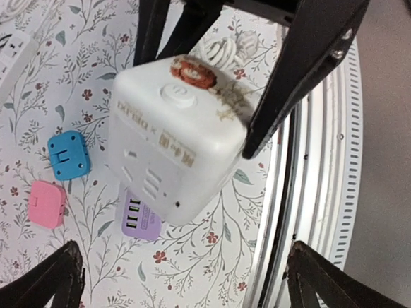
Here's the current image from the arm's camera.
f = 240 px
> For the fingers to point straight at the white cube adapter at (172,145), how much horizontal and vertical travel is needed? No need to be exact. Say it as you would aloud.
Left: zero inches, up: two inches.
